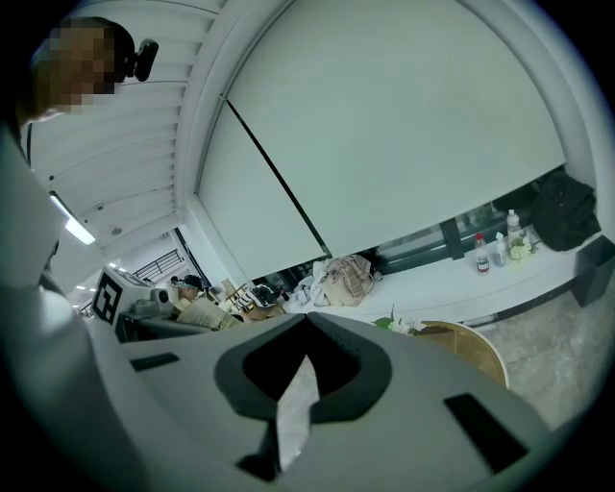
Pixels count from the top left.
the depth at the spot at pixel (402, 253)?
41.4 in
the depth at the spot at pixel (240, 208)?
62.8 in
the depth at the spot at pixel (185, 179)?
70.4 in
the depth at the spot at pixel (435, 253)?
30.8 in
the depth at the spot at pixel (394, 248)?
44.3 in
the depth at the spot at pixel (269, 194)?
49.8 in
